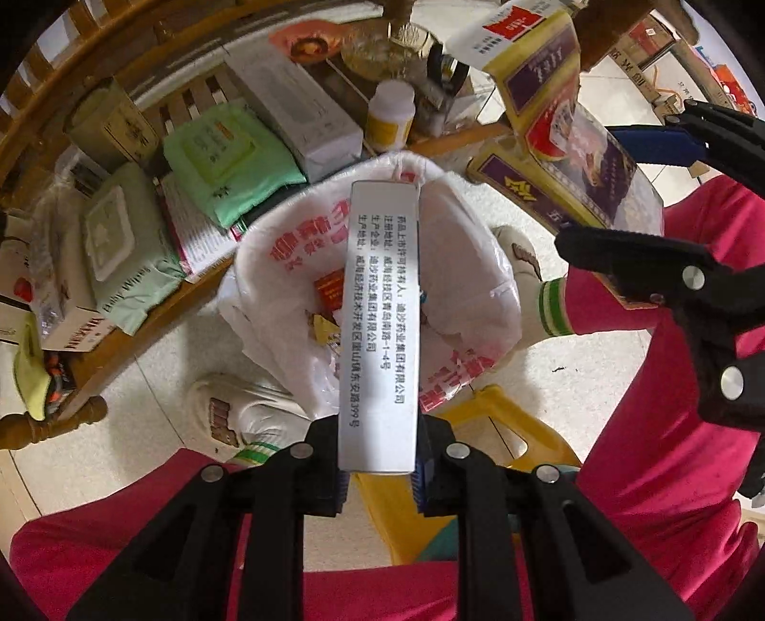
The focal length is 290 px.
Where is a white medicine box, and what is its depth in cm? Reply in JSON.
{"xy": [379, 325], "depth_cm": 7.2}
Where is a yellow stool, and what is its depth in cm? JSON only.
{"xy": [483, 430], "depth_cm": 43.5}
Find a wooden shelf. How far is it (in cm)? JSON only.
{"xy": [160, 311], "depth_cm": 26.0}
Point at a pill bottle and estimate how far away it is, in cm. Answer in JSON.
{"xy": [390, 117], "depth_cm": 24.1}
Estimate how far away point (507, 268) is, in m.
0.258
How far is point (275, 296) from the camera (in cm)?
26.3
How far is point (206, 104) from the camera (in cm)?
28.5
